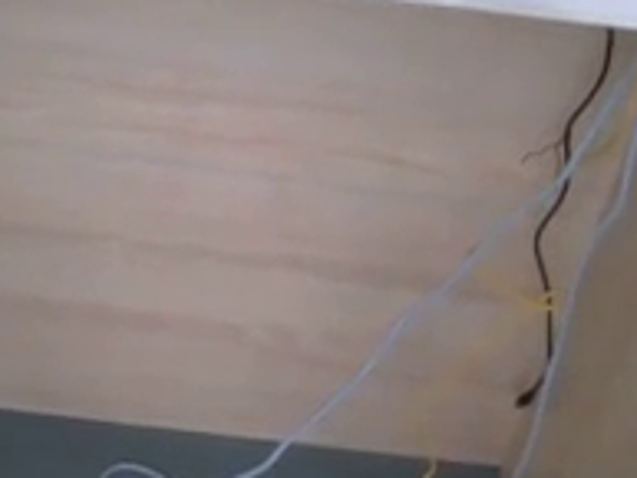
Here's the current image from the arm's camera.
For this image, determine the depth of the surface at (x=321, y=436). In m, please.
1.349 m
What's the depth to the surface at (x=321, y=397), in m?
1.299 m
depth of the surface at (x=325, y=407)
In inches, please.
51.7 in
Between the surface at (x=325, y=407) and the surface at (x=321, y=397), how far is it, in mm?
20 mm
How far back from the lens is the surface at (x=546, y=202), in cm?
105.2 cm
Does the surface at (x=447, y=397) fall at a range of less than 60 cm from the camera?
no
